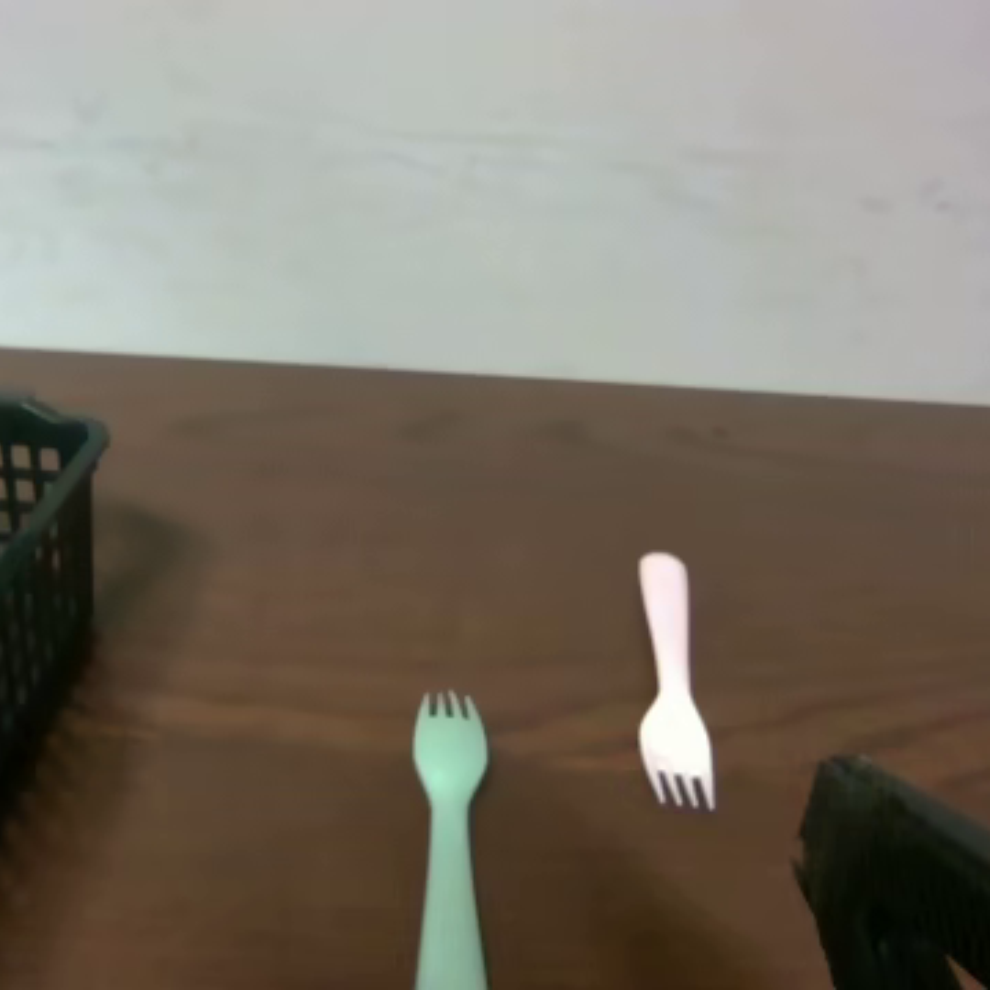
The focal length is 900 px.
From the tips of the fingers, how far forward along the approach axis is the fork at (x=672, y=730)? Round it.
That'd be 0.19 metres.

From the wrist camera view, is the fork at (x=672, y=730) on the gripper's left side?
No

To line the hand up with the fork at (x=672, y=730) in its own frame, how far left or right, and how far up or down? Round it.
Go 0.11 metres to the right and 0.15 metres down.

